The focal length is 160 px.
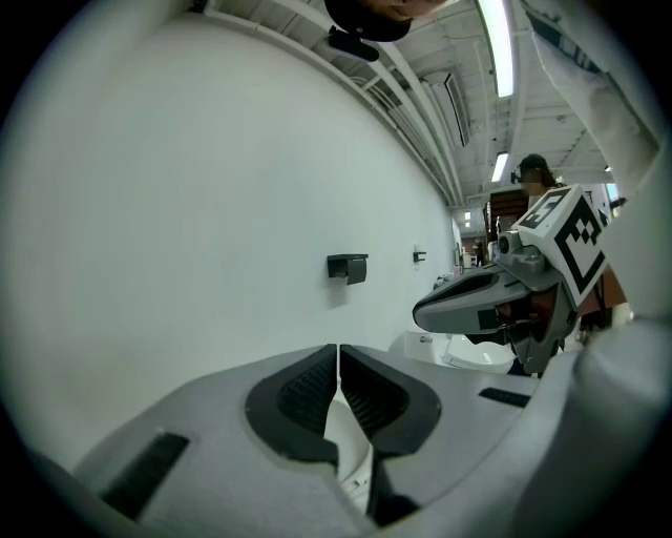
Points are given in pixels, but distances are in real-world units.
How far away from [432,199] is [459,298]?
10.182 feet

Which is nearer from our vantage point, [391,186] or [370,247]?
[370,247]

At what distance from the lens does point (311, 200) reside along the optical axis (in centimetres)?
64.6

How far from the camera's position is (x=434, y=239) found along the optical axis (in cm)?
222.4

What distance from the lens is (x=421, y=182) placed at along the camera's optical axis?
79.97 inches

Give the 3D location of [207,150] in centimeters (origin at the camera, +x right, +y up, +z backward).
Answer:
(-40.8, 37.4, -36.0)

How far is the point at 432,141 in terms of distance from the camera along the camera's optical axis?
152.9 centimetres

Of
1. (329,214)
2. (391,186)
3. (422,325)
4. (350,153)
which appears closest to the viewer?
(422,325)

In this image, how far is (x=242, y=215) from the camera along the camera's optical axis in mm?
454

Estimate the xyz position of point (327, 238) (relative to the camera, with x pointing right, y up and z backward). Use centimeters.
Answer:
(-3.2, 12.8, -70.0)

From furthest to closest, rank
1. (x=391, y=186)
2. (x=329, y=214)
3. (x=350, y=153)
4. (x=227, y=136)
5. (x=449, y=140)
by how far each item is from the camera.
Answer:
(x=449, y=140), (x=391, y=186), (x=350, y=153), (x=329, y=214), (x=227, y=136)

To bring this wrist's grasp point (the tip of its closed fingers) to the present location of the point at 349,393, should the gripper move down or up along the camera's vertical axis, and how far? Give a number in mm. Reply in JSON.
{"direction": "down", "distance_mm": 33}

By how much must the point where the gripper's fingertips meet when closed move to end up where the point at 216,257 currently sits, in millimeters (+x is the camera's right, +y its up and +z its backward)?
(-350, 78, -292)

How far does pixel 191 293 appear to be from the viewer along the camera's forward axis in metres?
0.348

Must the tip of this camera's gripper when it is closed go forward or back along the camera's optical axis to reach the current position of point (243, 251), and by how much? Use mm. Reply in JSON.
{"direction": "forward", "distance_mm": 346}

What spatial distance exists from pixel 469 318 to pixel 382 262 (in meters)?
0.962

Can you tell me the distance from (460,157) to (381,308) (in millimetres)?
3463

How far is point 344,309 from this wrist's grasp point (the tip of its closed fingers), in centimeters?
67.2

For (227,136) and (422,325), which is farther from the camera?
(227,136)

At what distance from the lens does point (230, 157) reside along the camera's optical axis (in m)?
0.416

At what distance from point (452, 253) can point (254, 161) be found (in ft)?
16.185

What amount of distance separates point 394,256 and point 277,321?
951 millimetres

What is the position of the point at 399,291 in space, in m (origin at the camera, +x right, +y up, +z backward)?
(0.522, -0.201, -1.208)

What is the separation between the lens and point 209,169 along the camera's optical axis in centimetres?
37.4

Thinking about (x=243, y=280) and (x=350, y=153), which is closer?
(x=243, y=280)

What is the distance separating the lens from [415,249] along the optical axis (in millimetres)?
1517

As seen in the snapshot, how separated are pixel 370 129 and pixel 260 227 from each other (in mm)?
1305
